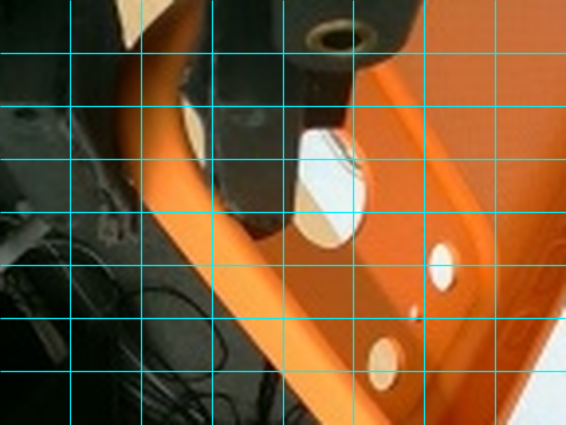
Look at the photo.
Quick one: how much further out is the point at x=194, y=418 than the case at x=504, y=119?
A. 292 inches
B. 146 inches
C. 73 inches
C
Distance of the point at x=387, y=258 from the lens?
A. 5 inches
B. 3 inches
A
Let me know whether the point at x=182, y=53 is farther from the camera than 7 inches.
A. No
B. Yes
A
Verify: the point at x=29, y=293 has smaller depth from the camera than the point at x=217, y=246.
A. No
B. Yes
A
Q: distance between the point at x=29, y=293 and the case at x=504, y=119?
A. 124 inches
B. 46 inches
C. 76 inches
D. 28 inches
C
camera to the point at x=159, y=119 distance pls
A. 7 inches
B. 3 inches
B
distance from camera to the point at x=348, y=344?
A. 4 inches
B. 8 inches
A
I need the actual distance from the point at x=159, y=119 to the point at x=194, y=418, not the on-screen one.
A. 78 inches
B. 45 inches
A
